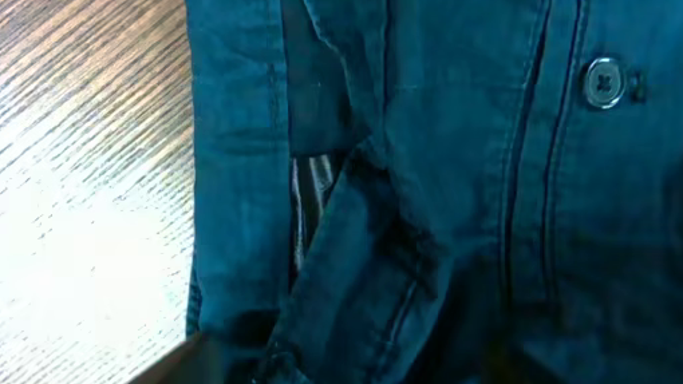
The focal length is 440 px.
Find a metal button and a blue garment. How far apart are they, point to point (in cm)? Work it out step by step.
Metal button: pixel (603, 78), depth ≈ 12.6 cm
Blue garment: pixel (541, 216), depth ≈ 13.4 cm
Gap in the image plane ≈ 4.3 cm
Depth gap = 13.4 − 12.6 = 0.8 cm
Distance = √(gap in the image plane² + depth gap²) = √(4.3² + 0.8²) = 4.4 cm
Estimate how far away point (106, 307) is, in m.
0.134
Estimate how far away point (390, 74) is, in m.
0.115
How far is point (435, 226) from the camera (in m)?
0.126
